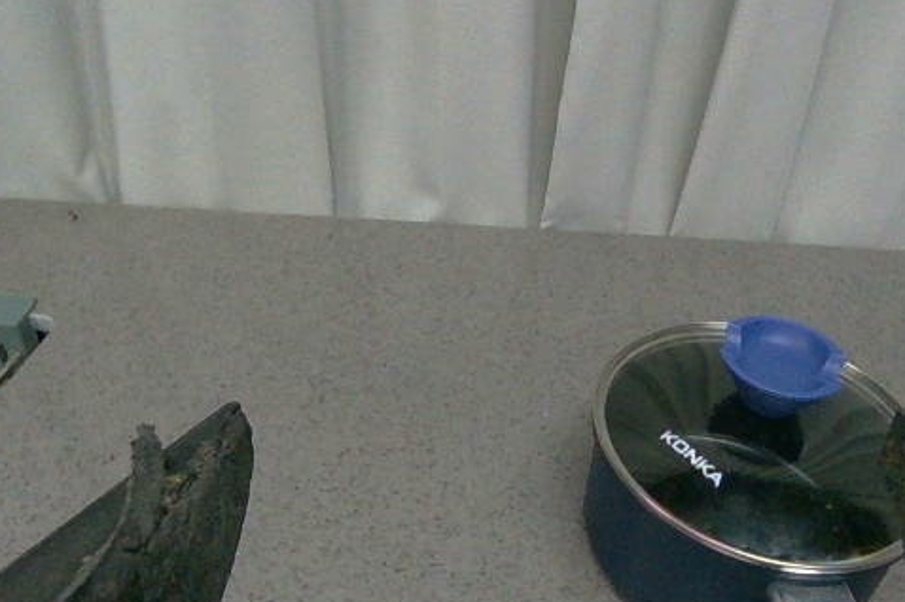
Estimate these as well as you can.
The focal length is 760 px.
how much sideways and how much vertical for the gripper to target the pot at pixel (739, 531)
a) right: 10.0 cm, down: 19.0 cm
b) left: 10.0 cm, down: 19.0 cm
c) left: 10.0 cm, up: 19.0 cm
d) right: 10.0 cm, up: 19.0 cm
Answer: a
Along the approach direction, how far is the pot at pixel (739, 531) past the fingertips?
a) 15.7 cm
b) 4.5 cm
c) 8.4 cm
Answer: a
